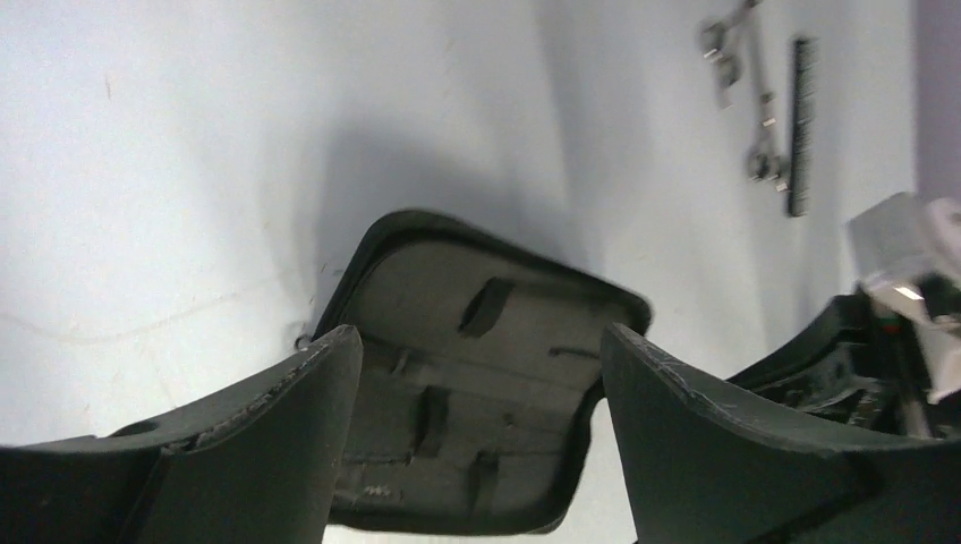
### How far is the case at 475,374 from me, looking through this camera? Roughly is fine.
32 centimeters

